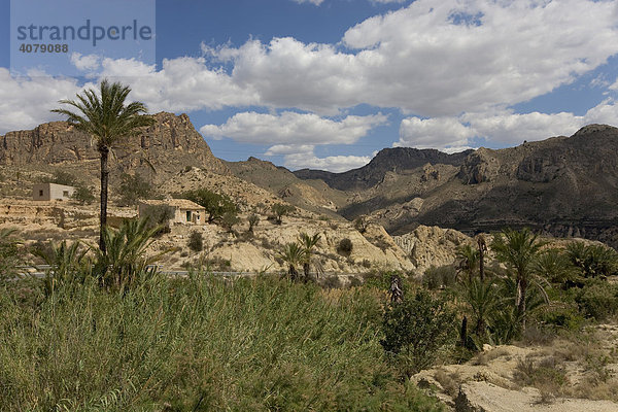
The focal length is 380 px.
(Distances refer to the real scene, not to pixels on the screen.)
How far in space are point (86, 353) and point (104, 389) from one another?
1.64ft

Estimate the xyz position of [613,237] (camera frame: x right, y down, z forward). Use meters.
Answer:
(64.17, 6.62, 79.69)

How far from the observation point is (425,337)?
37.4ft

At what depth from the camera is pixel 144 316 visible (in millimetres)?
5855

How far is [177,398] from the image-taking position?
4668 millimetres

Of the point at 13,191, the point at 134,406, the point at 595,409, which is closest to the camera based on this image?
the point at 134,406

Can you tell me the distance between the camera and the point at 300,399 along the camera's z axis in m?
5.48

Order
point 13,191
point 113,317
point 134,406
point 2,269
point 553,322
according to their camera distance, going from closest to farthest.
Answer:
point 134,406 < point 113,317 < point 2,269 < point 553,322 < point 13,191

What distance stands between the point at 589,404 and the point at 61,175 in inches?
2959

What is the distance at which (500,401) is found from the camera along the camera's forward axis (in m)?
9.04

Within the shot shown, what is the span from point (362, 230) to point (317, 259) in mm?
14393

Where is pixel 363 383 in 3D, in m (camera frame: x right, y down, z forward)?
(1.03, 3.40, 7.22)

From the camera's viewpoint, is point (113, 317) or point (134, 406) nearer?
point (134, 406)

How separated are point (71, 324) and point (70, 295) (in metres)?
3.90

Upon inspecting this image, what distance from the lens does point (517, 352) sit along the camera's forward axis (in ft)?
45.4

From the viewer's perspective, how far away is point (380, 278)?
31.7 metres

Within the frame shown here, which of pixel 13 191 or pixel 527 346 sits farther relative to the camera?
pixel 13 191

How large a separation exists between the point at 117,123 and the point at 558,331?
21529 mm

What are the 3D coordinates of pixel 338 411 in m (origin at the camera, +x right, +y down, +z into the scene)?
(0.47, 3.30, 6.07)

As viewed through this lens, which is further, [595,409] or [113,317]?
[595,409]

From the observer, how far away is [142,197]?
57750 mm

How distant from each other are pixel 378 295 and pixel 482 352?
5075mm

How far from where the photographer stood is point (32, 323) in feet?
17.5
